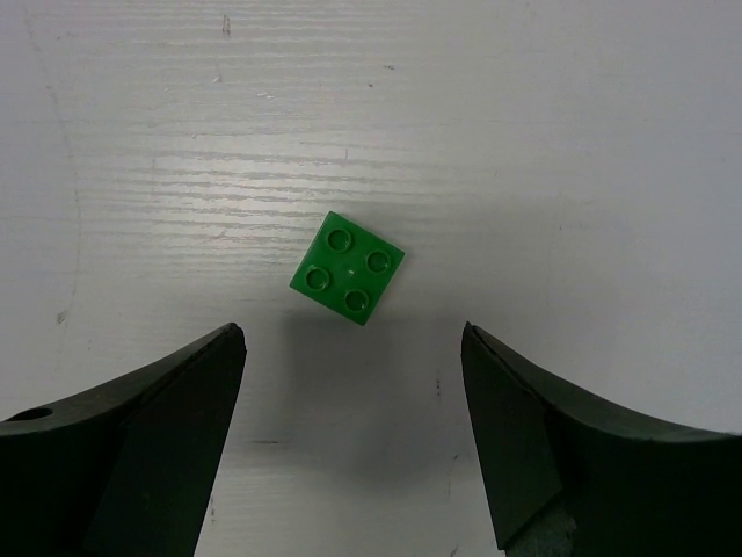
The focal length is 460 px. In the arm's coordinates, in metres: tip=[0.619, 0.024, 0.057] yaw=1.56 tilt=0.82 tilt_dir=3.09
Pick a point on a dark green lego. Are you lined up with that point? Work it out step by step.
Dark green lego: pixel (349, 266)
Where the gripper would land if it went straight down: (352, 326)
Error right in the picture ≈ 0.000 m
Error up in the picture ≈ 0.022 m
Picture right, in the arm's axes = (cos(yaw), sin(yaw)) = (cos(1.56), sin(1.56)) = (0.011, 1.000)
Picture up, in the arm's axes = (-sin(yaw), cos(yaw)) = (-1.000, 0.011)
Move = error right · picture right + error up · picture up = 0.000 · (0.011, 1.000) + 0.022 · (-1.000, 0.011) = (-0.022, 0.000) m
Target = tip + move = (0.619, 0.024) + (-0.022, 0.000) = (0.597, 0.024) m
Length of the move = √((-0.022)² + 0.000²) = 0.022 m
Lined up (within 0.02 m)? 0.022 ≥ 0.02, so no
